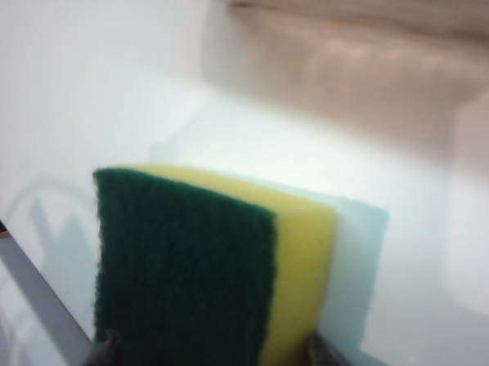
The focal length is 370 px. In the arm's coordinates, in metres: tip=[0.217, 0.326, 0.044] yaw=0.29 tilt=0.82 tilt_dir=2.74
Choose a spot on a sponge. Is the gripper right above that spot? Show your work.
Sponge: at (208, 278)
Where the gripper would land: (218, 339)
Gap right in the picture ≈ 0.002 m
Gap up in the picture ≈ 0.018 m
Picture right, in the arm's axes = (cos(yaw), sin(yaw)) = (cos(0.29), sin(0.29)) = (0.958, 0.286)
Picture up, in the arm's axes = (-sin(yaw), cos(yaw)) = (-0.286, 0.958)
Move = gap right × picture right + gap up × picture up = 0.002 × (0.958, 0.286) + 0.018 × (-0.286, 0.958) = (-0.003, 0.018) m
New position = tip + move = (0.217, 0.326) + (-0.003, 0.018) = (0.214, 0.344) m
Distance to move = √((-0.003)² + 0.018²) = 0.018 m
Lined up (within 0.02 m)? 0.018 < 0.02, so yes
